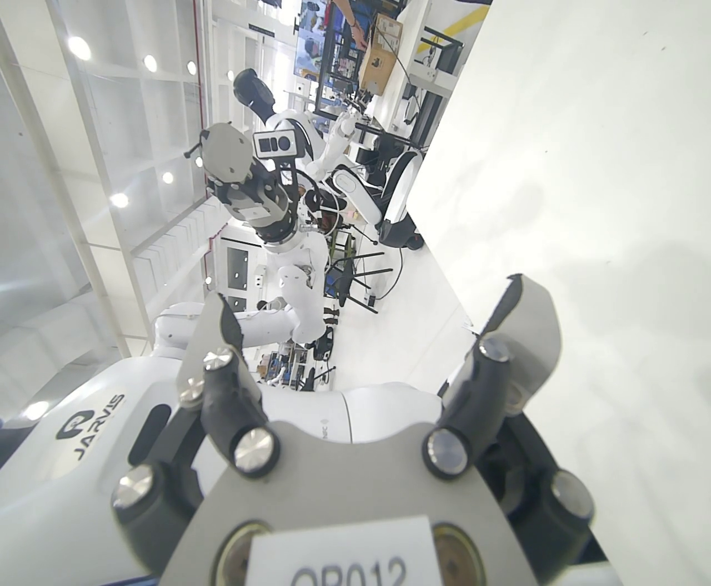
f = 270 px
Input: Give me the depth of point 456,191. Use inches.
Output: Around 16.3 in
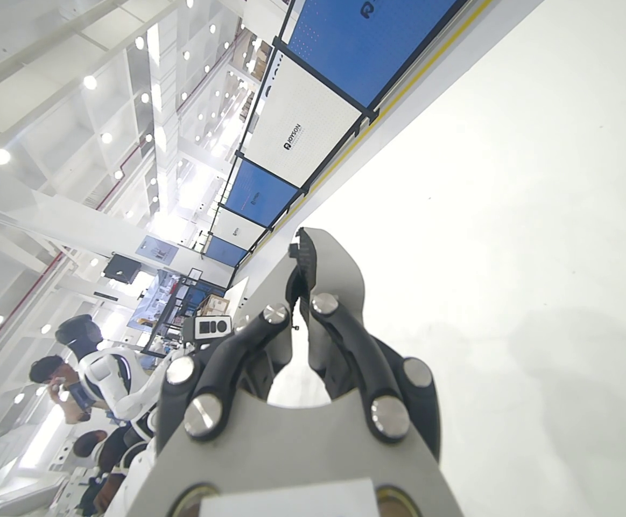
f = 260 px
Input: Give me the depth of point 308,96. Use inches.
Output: Around 87.2 in
